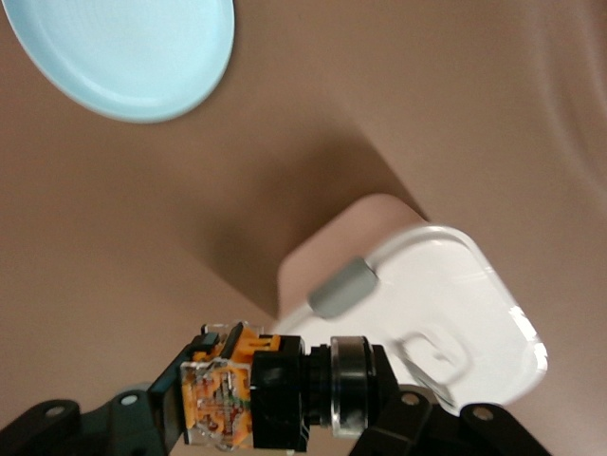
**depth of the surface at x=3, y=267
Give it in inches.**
16.9

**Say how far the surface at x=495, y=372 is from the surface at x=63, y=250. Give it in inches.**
21.1

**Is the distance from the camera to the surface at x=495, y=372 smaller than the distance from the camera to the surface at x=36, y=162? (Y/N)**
N

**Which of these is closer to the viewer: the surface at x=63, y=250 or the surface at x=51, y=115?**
surface at x=51, y=115

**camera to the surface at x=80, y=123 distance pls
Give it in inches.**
14.5

